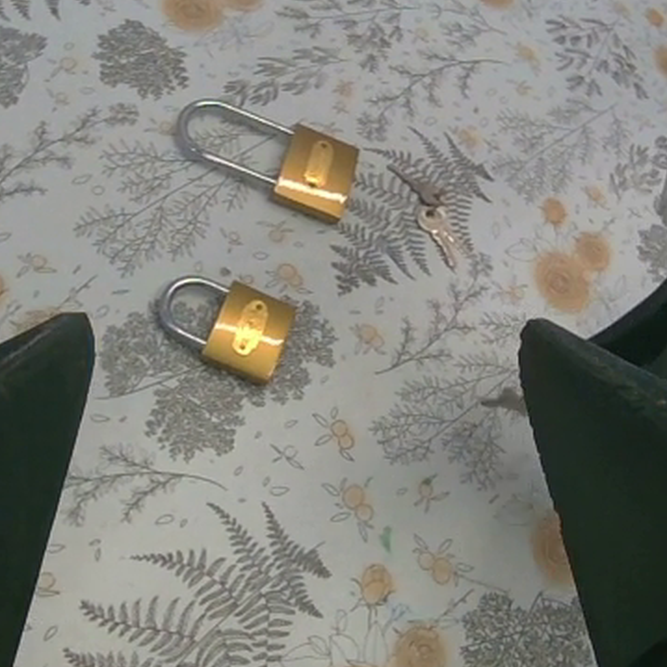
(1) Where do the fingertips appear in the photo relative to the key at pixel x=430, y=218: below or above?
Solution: below
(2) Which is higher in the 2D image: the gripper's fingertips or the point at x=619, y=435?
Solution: the gripper's fingertips
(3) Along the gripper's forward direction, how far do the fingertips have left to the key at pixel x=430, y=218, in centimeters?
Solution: approx. 24.1 centimeters
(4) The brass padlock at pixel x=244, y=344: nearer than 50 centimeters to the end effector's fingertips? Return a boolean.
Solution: true
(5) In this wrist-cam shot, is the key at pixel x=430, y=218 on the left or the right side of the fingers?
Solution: right
